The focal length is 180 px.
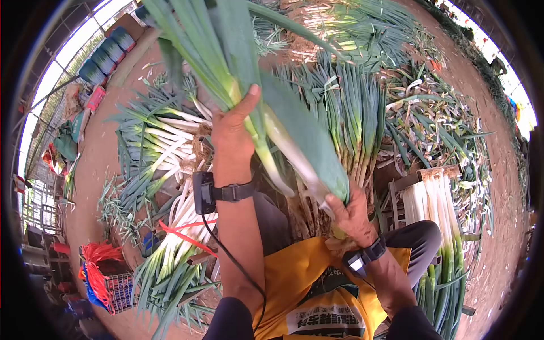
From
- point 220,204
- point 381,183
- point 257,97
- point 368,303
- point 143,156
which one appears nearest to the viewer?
point 257,97

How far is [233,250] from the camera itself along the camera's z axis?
250 millimetres

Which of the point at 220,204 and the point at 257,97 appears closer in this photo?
the point at 257,97

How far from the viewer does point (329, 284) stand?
359 mm

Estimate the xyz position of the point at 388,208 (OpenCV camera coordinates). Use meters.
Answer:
(0.555, 0.185, 0.710)

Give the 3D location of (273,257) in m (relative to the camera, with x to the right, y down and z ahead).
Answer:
(-0.003, 0.167, 0.310)

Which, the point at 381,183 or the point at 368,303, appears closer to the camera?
the point at 368,303

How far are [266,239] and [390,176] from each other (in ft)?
2.62

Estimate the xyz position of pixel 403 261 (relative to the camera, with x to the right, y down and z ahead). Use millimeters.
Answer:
(333, 234, 313)

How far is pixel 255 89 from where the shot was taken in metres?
0.23

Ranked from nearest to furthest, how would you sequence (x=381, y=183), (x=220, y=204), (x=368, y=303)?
(x=220, y=204) → (x=368, y=303) → (x=381, y=183)

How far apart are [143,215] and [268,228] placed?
1.01 meters

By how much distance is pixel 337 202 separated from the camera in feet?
0.95

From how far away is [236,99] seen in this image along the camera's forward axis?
8.98 inches

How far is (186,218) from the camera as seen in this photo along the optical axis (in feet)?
1.74

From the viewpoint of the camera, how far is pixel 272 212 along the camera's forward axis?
13.86 inches

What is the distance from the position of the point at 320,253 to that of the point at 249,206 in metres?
0.29

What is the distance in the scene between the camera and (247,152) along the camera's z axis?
26.5 cm

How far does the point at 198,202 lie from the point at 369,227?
314mm

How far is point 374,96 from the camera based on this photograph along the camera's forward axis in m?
0.85

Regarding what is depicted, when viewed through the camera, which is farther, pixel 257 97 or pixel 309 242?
pixel 309 242

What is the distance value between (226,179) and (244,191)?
0.03 meters

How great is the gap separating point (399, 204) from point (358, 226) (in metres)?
0.68
